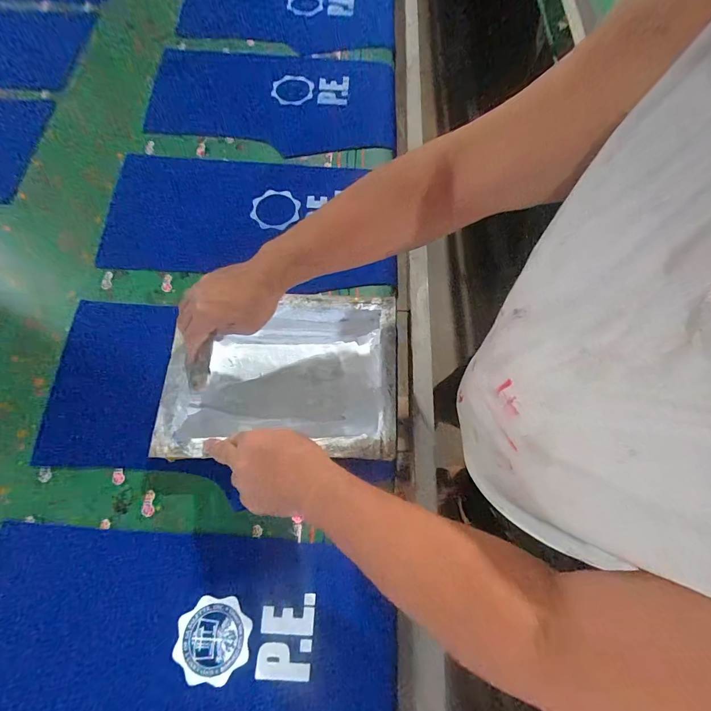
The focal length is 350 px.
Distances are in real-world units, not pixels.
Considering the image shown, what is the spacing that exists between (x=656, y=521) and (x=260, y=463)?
32.4 cm

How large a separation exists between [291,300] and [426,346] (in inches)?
9.46

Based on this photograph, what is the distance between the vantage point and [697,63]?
0.636 ft

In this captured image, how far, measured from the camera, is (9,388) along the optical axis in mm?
538

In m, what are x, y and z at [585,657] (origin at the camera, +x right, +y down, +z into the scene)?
(0.142, 0.187, 0.216)

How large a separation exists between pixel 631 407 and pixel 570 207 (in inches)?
6.58

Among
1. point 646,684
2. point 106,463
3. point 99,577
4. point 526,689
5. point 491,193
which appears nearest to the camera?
point 646,684

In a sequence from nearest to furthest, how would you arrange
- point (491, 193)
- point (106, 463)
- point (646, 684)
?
point (646, 684), point (491, 193), point (106, 463)

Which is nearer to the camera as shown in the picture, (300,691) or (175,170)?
(300,691)

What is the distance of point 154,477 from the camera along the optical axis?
1.615 feet

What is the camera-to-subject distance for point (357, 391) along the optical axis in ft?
1.765

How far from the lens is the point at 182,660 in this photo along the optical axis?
421 mm

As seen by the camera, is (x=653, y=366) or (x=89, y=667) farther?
(x=89, y=667)

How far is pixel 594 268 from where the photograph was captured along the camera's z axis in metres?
0.271

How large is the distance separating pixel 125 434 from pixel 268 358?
23.2 centimetres

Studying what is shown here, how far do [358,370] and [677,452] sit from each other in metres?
0.392

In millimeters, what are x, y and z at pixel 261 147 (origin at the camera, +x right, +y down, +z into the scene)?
(-192, -428, 718)

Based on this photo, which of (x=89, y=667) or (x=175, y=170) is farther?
(x=175, y=170)

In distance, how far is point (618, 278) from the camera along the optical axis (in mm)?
250

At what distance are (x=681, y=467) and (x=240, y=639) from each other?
49.2 centimetres

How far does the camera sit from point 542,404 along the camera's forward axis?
1.004 ft

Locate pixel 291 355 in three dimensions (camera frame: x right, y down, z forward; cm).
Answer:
(-10.1, 0.0, 55.4)

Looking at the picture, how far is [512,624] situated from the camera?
248mm
